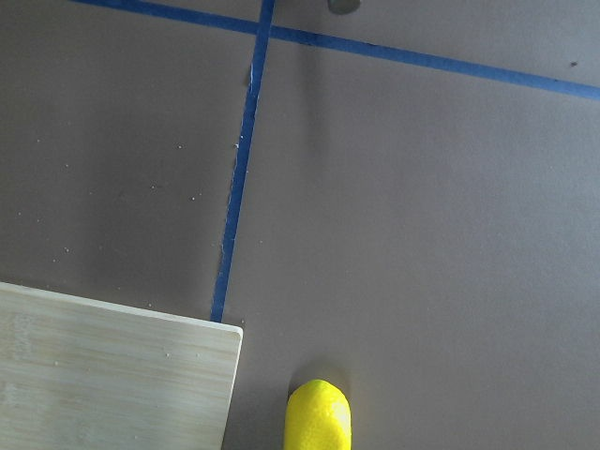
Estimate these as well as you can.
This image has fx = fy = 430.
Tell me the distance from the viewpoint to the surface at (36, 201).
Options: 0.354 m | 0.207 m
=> 0.354 m
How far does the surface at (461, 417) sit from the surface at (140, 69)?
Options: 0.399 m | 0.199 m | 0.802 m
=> 0.399 m
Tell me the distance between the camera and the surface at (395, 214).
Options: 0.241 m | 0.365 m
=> 0.365 m
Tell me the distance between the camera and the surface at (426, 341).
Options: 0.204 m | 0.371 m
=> 0.371 m
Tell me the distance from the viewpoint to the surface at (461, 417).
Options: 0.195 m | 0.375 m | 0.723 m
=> 0.375 m
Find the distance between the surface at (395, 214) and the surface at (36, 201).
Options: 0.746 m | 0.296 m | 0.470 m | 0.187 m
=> 0.296 m
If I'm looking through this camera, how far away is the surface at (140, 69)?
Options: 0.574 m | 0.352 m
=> 0.352 m
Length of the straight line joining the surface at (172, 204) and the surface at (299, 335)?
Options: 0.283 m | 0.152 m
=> 0.152 m
